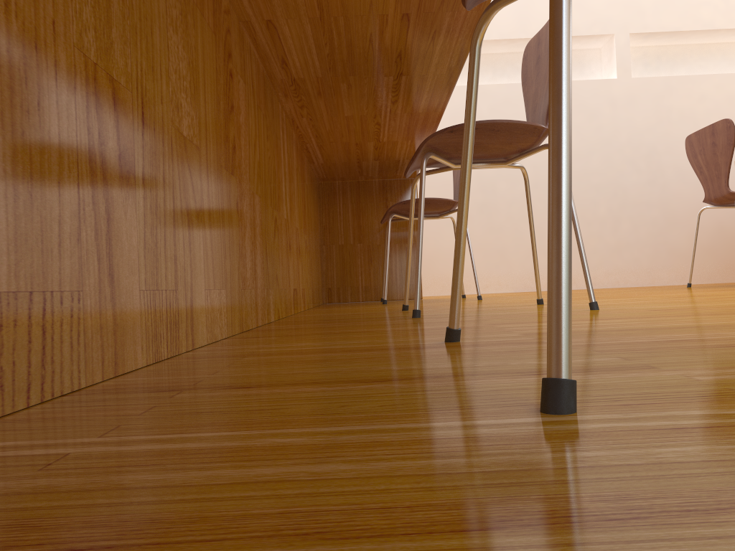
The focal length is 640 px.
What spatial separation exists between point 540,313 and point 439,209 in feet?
4.26

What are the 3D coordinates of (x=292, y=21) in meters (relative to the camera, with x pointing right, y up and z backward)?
(-0.14, 0.46, -1.16)

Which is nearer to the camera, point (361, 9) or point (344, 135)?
point (361, 9)

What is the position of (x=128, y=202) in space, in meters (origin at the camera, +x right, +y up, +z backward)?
(-0.22, 0.07, -0.58)

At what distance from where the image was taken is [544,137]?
4.51ft

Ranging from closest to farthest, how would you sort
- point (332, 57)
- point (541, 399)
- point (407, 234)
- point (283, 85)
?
point (541, 399), point (332, 57), point (283, 85), point (407, 234)

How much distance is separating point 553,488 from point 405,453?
0.21 feet

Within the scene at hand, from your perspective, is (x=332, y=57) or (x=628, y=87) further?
(x=628, y=87)

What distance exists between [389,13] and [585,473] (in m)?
1.08

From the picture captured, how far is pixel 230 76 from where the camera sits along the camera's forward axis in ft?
3.46

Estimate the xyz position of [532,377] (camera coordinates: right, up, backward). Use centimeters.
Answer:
(11, -7, -43)

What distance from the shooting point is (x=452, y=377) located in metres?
0.45

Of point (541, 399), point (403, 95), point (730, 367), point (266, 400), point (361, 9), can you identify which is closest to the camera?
point (541, 399)

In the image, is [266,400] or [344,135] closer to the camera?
[266,400]

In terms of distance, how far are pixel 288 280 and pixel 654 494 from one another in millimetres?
1518

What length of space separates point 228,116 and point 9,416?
736 mm

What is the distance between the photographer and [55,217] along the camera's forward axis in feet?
1.44

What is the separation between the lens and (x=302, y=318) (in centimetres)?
147

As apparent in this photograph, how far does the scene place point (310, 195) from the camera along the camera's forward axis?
2.46 metres

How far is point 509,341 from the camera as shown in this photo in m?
0.69

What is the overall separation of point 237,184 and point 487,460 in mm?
902

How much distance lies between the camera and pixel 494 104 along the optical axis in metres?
3.68

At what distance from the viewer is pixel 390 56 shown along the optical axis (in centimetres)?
136
